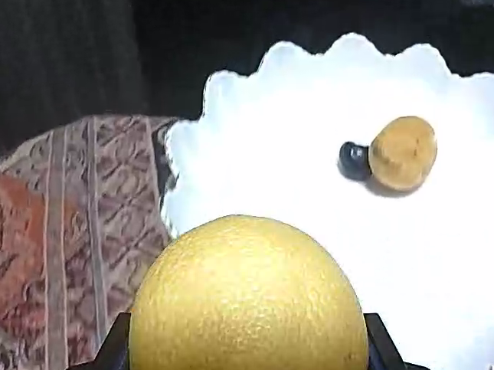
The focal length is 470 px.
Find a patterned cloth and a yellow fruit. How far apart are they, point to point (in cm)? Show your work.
Patterned cloth: pixel (8, 289), depth ≈ 30.0 cm
Yellow fruit: pixel (246, 323), depth ≈ 8.5 cm
Gap in the image plane ≈ 17.3 cm
Depth gap = 30.0 − 8.5 = 21.5 cm
Distance = √(gap in the image plane² + depth gap²) = √(17.3² + 21.5²) = 27.6 cm
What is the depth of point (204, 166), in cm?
31.1
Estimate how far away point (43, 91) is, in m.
0.524
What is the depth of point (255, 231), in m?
0.098
